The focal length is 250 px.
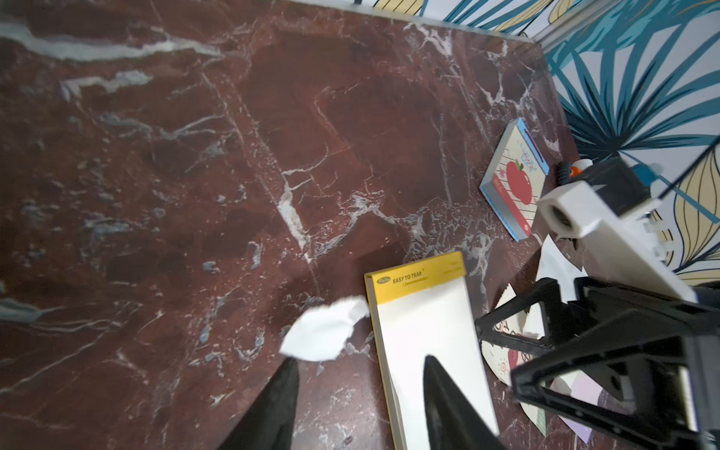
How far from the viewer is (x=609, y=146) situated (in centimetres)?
55.2

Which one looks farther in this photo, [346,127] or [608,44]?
[608,44]

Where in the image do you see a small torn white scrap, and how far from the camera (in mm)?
(323, 331), 171 mm

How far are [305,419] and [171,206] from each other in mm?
143

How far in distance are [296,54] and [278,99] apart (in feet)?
0.15

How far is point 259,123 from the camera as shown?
175mm

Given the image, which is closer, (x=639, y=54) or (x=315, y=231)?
(x=315, y=231)

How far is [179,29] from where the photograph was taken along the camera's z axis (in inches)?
6.24

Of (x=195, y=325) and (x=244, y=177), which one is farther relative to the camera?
(x=244, y=177)

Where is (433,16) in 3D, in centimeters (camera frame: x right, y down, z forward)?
(10.5, -27.4, 35.6)

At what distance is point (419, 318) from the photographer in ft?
0.66

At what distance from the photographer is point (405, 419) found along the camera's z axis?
0.588ft

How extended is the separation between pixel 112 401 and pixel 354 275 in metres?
0.14

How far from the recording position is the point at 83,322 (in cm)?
11.5

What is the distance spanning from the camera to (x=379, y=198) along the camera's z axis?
0.22 m

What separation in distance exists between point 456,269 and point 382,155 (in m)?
0.12

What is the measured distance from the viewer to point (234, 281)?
0.492 feet

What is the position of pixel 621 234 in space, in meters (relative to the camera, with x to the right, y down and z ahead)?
(0.157, 0.006, 0.151)
